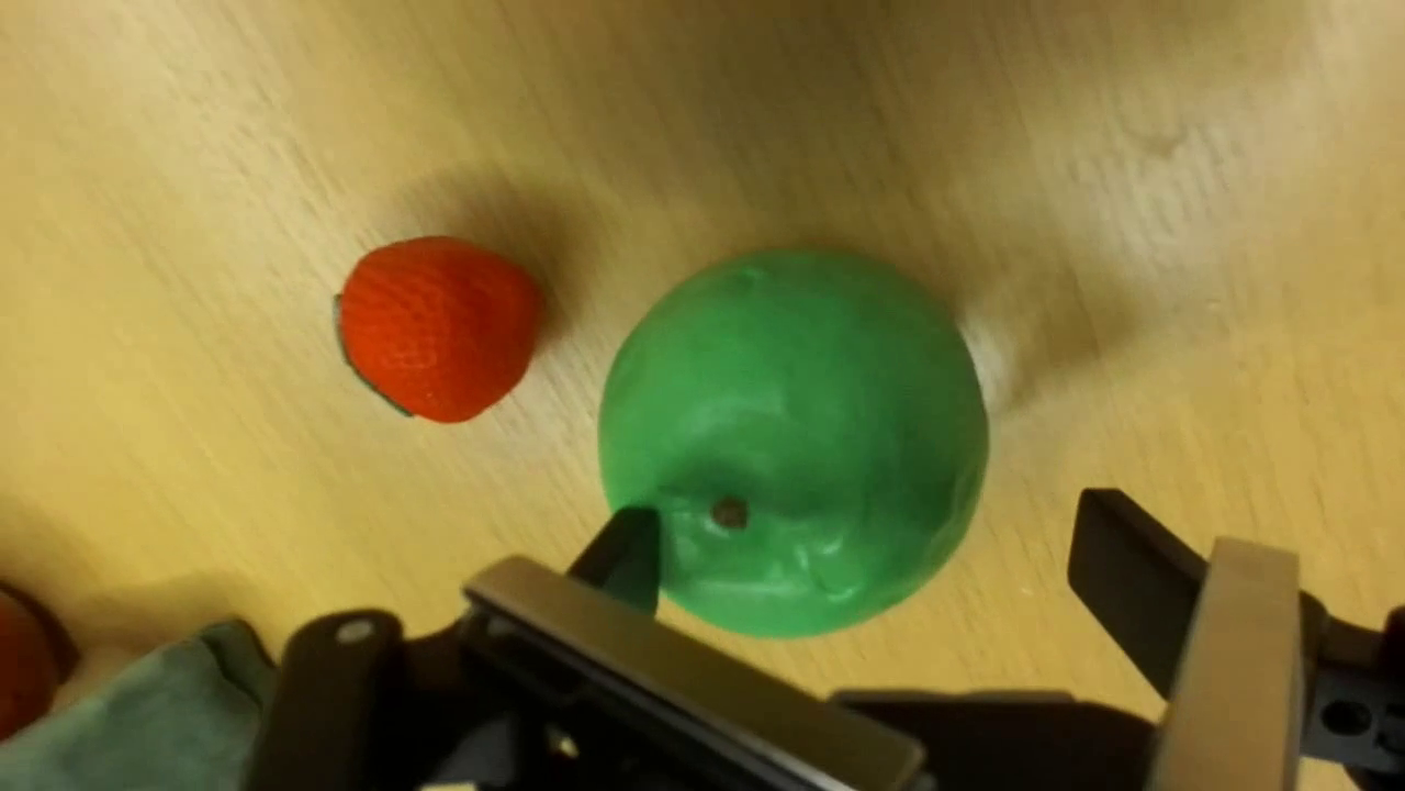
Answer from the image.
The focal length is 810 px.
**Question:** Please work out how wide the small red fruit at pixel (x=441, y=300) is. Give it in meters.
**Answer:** 0.045 m.

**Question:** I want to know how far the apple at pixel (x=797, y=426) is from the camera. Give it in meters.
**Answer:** 0.138 m.

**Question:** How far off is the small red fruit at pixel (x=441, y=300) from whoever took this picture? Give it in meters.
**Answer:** 0.183 m.

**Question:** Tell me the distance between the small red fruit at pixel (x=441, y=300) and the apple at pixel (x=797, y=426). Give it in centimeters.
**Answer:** 9.2 cm.

